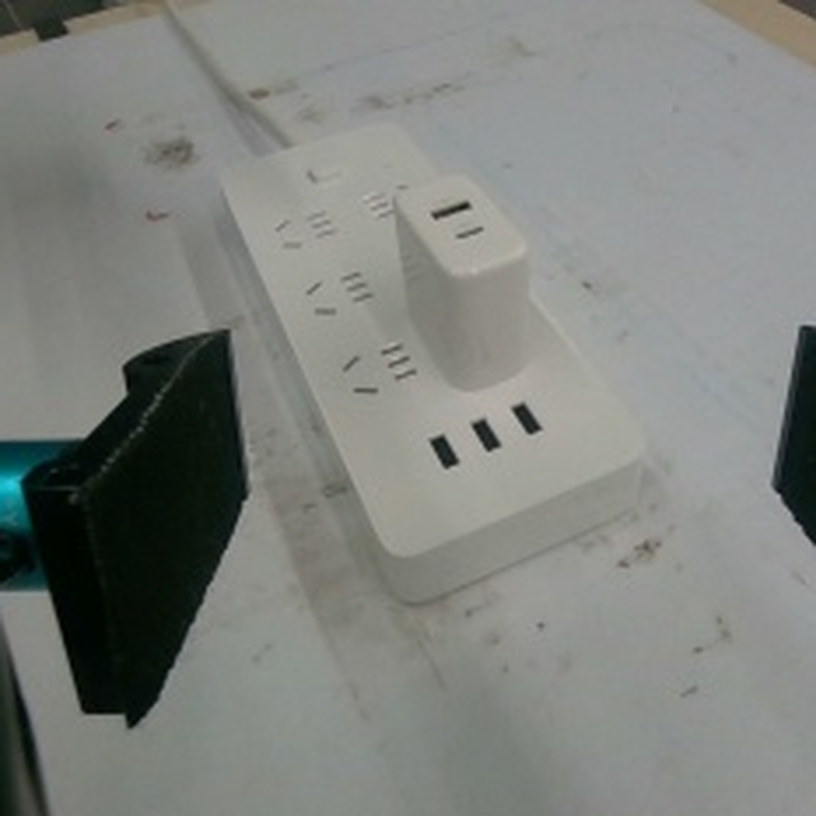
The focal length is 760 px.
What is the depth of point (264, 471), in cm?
26.7
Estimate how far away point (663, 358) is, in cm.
29.0
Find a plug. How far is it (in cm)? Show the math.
Pixel: (464, 250)
Edge pixels: (451, 175), (484, 386)
Size in pixels = sqrt((484 - 451)^2 + (386 - 175)^2) = 214 px
Actual size: about 6.6 cm
Distance from the camera = focal length * actual size / size in pixels = 760 * 6.6 / 214 = 23.4 cm
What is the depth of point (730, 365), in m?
0.286
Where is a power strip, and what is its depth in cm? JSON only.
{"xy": [492, 453], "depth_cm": 22.9}
